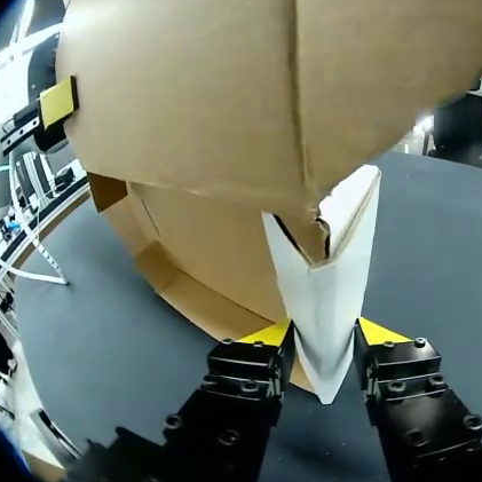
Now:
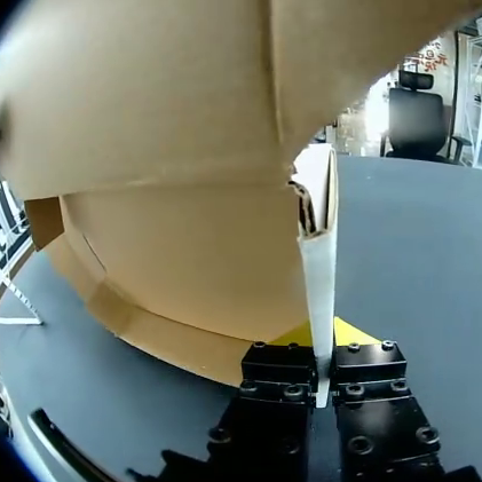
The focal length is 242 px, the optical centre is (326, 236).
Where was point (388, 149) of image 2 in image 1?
[431, 147]
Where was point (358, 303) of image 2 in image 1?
[389, 299]
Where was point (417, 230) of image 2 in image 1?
[451, 235]
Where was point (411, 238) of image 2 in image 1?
[445, 242]
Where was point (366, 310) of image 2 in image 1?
[393, 307]
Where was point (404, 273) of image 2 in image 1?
[434, 275]
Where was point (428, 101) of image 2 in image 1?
[474, 103]
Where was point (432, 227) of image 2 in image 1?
[466, 233]
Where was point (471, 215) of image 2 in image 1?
out of view
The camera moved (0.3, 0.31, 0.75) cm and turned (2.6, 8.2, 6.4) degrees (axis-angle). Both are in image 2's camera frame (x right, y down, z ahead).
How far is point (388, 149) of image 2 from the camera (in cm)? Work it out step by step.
In image 1: (431, 147)
Lens distortion: too large to triangulate
Estimated depth ≈ 176.6 cm
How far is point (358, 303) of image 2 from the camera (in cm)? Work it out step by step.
In image 1: (389, 299)
Lens distortion: small
Corrected for the turn = (389, 299) rotated by (-2.6, -8.2, -6.4) degrees = (361, 303)
Parallax in x = 361 - 358 = 3 px, too small to triangulate
Estimated depth ≈ 19.2 cm
